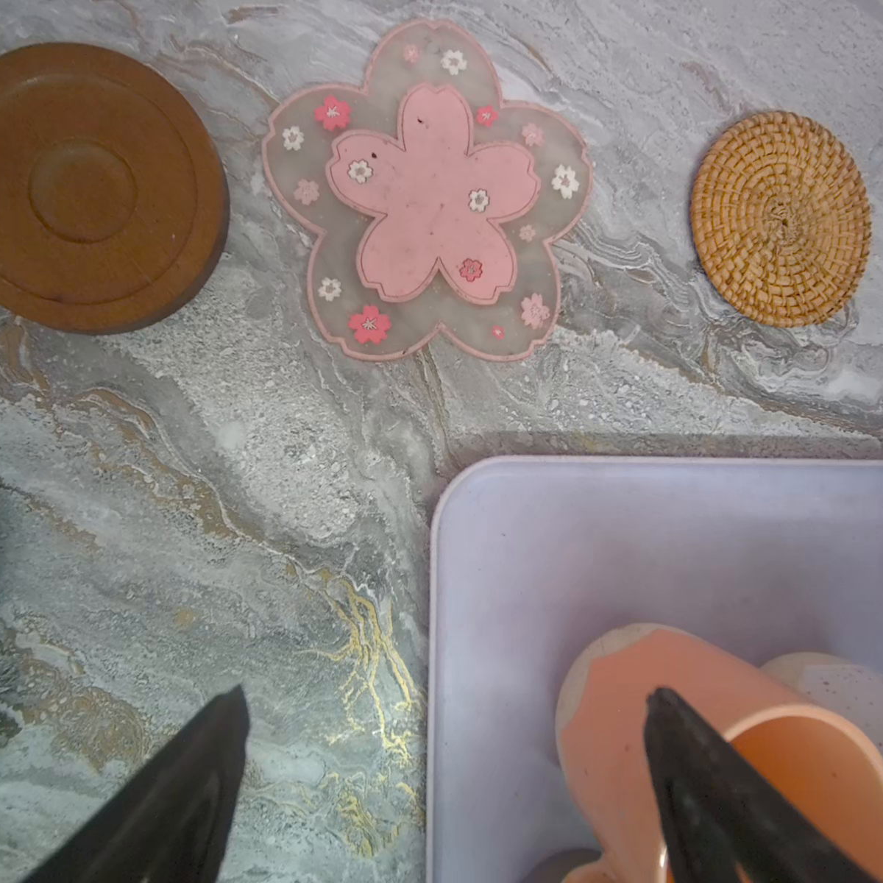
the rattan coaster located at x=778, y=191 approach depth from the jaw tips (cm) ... 23
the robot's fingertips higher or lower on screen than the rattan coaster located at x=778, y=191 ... lower
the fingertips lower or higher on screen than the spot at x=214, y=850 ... higher
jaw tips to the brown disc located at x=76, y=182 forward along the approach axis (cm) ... 16
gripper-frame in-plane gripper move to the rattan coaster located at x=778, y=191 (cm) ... right 18, up 8
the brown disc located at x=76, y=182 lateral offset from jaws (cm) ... left 15
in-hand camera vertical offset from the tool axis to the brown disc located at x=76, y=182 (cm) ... up 8
